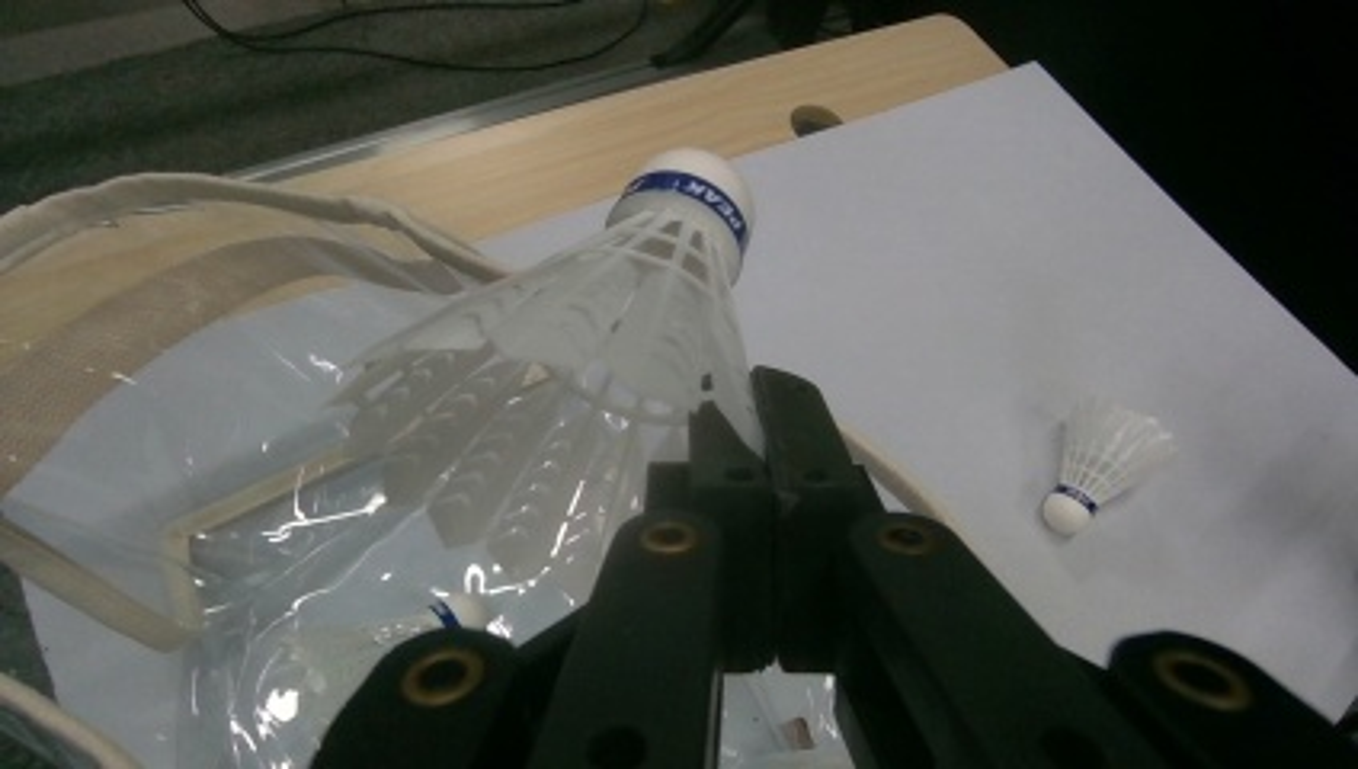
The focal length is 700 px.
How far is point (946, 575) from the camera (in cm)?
6.6
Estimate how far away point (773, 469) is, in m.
0.086
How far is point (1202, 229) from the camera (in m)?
0.584
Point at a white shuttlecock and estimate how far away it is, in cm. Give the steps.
Pixel: (1119, 443)
Edges: (1044, 499), (1141, 416)
Apparent size = √((1141 - 1044)² + (499 - 416)²) = 128 px
Real size ≈ 7.2 cm
Distance = focal length × real size / apparent size = 700 × 7.2 / 128 = 39.4 cm
